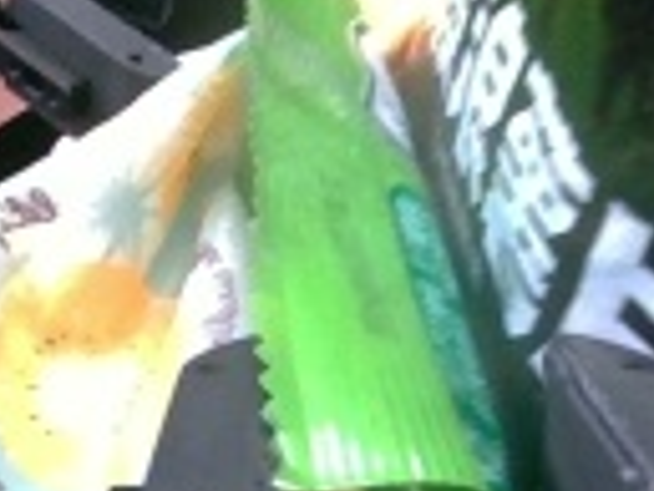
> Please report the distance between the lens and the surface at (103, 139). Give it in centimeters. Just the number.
19.2
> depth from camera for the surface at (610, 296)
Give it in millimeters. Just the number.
96
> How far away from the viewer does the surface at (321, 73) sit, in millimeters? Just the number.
159
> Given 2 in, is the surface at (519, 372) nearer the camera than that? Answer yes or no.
no
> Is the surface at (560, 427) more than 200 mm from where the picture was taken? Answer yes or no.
no
